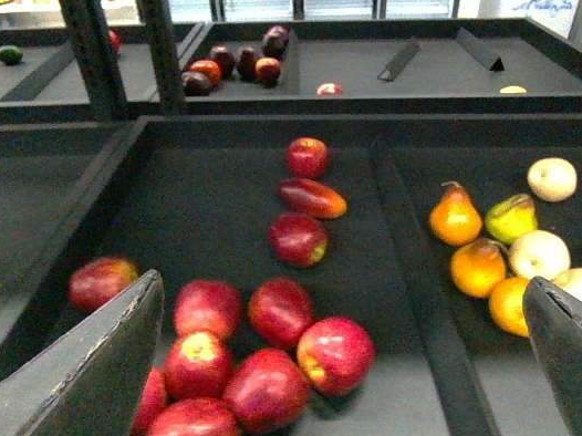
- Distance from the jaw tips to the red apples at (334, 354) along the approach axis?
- 25.3 cm
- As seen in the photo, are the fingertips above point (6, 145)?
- no
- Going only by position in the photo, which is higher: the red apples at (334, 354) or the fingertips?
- the fingertips
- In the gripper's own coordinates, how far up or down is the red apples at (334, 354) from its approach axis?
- down by 32.8 cm
